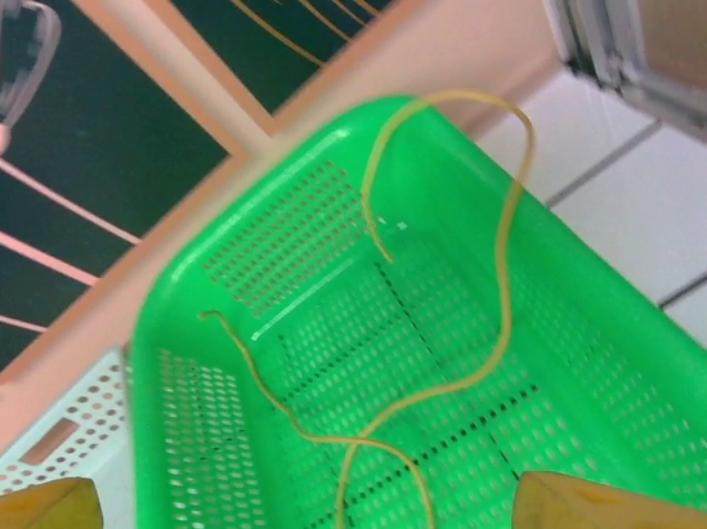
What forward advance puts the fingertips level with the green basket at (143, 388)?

8.8 in

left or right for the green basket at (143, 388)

left

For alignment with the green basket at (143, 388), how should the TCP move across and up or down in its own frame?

left: 4.2 in, down: 5.1 in

